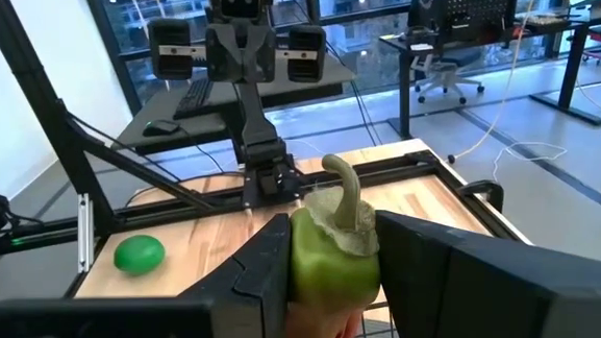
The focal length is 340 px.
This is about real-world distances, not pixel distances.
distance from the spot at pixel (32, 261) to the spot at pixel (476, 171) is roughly 2890 millimetres
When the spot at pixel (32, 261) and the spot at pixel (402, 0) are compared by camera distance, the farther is the spot at pixel (402, 0).
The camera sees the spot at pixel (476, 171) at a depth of 2262 millimetres.
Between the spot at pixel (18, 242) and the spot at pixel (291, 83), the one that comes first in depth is the spot at pixel (18, 242).
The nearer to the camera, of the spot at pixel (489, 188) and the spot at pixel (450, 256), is the spot at pixel (450, 256).
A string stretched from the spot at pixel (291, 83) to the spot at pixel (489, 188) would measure 661 millimetres.
